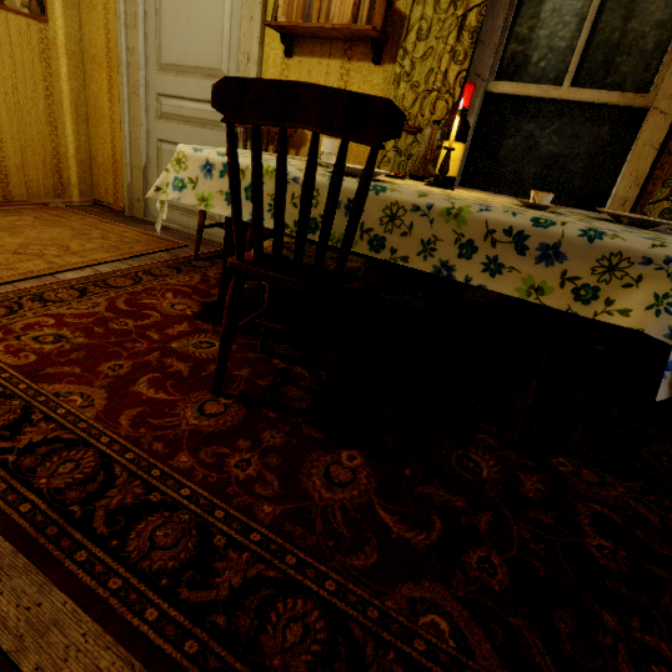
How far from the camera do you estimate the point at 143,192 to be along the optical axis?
3.86 metres

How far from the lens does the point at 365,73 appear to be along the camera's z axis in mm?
2645

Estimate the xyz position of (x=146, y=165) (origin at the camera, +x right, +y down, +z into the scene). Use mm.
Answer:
(-1856, -1666, 3791)

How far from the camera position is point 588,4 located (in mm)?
2135

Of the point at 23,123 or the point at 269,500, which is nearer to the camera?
the point at 269,500

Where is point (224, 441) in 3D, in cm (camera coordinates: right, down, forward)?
(-39, 36, 136)

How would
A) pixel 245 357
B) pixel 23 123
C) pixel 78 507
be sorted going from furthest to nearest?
pixel 23 123 → pixel 245 357 → pixel 78 507

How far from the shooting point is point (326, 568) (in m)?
1.02

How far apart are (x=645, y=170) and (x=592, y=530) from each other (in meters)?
1.92

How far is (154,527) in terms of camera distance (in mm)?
1029

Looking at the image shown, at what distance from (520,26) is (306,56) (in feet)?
4.46

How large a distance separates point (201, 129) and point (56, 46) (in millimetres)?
1562

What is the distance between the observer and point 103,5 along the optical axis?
3370 mm

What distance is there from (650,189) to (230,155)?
2277mm

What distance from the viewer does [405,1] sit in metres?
2.42

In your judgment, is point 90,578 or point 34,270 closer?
point 90,578

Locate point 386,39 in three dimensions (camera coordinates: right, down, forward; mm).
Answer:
(310, -1860, 2491)

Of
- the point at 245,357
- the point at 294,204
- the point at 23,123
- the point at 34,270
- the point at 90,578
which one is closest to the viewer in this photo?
the point at 90,578

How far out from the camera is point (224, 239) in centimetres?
333

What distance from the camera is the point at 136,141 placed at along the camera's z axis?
12.1ft

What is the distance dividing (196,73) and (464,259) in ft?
10.3

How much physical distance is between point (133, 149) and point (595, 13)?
3682mm

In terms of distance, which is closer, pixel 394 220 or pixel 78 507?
pixel 78 507
